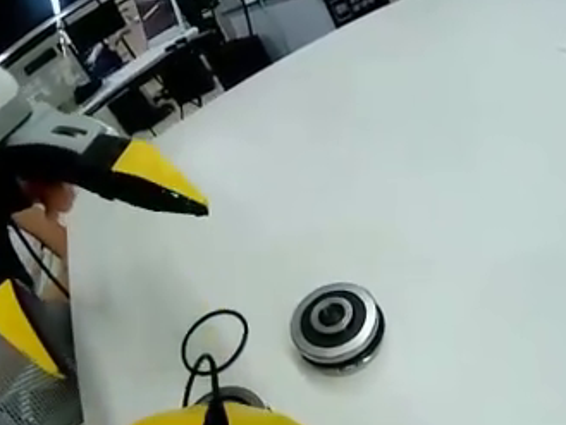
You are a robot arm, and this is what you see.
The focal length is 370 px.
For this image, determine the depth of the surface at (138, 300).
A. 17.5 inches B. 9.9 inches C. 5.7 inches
B
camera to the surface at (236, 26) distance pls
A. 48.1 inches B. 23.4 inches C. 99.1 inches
C
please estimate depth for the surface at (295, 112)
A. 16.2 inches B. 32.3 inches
A
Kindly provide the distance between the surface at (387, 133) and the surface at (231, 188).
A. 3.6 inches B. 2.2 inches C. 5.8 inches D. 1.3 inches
C
